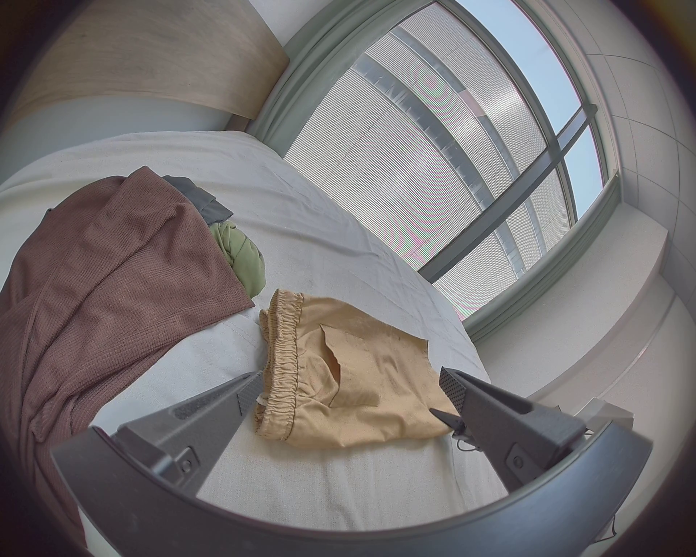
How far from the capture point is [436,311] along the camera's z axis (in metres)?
0.970

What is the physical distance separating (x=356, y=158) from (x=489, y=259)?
1.309 metres

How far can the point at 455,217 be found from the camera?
48.92 inches

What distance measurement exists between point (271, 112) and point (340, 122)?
38.7cm

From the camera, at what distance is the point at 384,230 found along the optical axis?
1.276m

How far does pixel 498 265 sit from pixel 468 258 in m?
0.358

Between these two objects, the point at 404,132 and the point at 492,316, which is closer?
the point at 404,132

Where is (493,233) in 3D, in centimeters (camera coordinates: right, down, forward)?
(114.1, -35.6, 122.4)

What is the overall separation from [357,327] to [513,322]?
2.176 m

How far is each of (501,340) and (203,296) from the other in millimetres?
2322

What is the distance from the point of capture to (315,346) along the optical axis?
21.2cm

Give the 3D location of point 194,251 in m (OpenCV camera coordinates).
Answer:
(-0.178, -0.033, 0.180)

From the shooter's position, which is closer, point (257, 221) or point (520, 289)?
point (257, 221)

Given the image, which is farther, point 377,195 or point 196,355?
point 377,195

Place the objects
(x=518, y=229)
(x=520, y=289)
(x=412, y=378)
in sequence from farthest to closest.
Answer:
1. (x=520, y=289)
2. (x=518, y=229)
3. (x=412, y=378)

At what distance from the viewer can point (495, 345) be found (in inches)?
62.63

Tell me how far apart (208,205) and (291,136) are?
2.995 ft

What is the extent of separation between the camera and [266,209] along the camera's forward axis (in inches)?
17.22

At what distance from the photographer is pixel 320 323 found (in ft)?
0.767

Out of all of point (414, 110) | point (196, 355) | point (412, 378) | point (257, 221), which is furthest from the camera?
point (414, 110)

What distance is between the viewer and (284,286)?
0.323 meters

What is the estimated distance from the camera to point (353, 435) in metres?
0.186

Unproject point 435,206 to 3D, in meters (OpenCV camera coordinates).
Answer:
(0.614, -0.506, 1.188)
